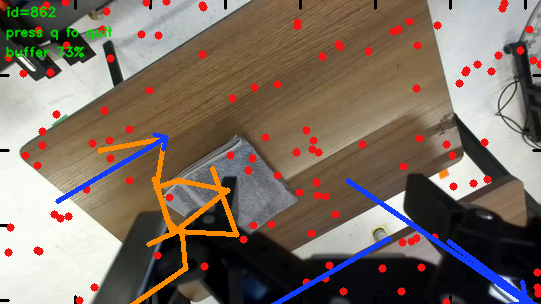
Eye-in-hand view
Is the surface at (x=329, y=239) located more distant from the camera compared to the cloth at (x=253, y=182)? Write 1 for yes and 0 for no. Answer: 1
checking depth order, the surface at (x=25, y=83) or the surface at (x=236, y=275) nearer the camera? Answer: the surface at (x=236, y=275)
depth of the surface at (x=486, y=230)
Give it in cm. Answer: 10.6 cm
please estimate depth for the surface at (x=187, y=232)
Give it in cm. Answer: 11.3 cm
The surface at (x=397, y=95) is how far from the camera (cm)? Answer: 50.6 cm
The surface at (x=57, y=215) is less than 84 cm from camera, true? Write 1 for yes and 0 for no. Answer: 0
